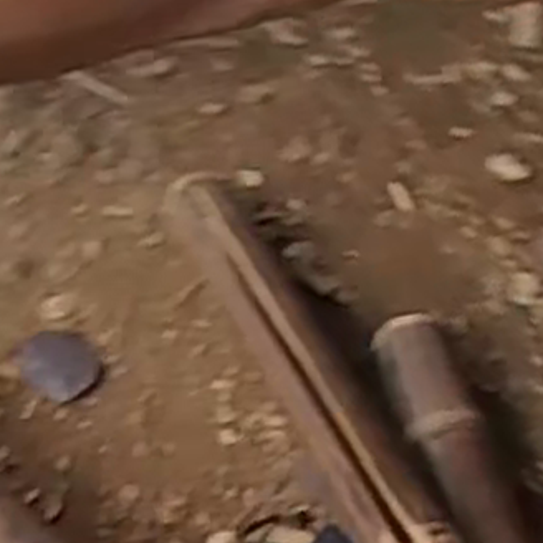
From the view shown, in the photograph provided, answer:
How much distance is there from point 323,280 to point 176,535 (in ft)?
0.735

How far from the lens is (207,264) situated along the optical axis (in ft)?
3.042

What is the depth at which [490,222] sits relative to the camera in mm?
1004

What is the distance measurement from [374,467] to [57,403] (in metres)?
0.248

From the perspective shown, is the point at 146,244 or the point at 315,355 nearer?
the point at 315,355

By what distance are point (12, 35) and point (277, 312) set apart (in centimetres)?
55.4

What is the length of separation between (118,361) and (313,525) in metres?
0.183

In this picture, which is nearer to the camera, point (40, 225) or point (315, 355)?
point (315, 355)

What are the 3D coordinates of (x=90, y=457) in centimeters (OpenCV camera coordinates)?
(-12.2, 12.5, 85.0)

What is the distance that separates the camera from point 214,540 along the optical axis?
816 mm

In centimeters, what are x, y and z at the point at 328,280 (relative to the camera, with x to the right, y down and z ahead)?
(4.1, 0.7, 93.8)

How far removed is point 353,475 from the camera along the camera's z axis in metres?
0.735

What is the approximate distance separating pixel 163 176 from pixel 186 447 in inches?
10.68

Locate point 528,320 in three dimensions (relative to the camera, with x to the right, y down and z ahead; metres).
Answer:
(0.187, 0.036, 0.944)

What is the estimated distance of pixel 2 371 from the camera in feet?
2.889

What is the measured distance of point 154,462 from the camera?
850 mm

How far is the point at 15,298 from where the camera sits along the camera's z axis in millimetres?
914

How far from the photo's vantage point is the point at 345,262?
95.9 centimetres

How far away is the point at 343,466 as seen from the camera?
2.450 ft

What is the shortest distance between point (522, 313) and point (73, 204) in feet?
1.135
